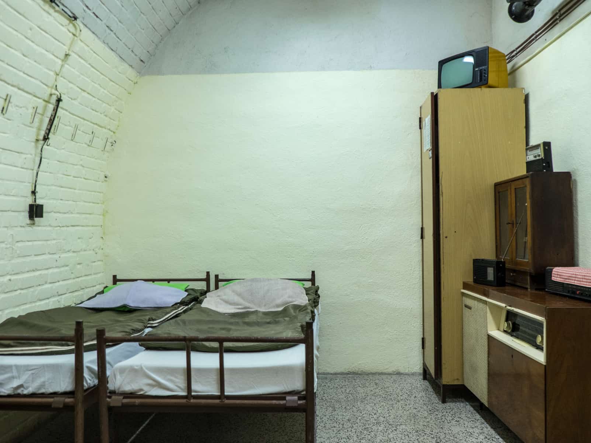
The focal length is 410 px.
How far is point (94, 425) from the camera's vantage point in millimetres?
2634

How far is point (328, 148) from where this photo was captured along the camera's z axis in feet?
11.8

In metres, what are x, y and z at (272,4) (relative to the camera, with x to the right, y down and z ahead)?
(-0.21, -1.93, 3.69)

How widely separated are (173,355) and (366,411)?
1.44 m

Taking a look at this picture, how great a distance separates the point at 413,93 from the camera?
357cm

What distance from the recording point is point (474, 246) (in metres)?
2.93

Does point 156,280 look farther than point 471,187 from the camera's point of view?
Yes

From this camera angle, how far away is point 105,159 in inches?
143

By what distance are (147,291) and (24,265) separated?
0.79m

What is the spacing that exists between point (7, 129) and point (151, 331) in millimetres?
1545

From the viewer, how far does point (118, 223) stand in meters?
3.68

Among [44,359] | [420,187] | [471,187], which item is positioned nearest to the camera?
[44,359]

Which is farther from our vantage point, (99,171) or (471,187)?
(99,171)

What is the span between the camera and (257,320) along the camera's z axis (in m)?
2.52

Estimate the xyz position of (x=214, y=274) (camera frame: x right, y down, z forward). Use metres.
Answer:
(-0.71, 0.46, 3.62)

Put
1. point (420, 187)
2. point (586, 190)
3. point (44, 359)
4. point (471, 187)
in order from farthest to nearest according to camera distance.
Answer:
1. point (420, 187)
2. point (471, 187)
3. point (586, 190)
4. point (44, 359)

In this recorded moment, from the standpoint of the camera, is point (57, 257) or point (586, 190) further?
point (57, 257)

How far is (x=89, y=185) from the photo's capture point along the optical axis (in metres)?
3.45

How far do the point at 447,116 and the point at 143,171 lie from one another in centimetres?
256

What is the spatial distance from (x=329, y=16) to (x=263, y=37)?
2.02ft

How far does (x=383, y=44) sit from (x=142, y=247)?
277 centimetres

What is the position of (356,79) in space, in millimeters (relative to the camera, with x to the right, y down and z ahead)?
(530, -1239, 3610)

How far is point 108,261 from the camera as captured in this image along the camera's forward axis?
368 cm
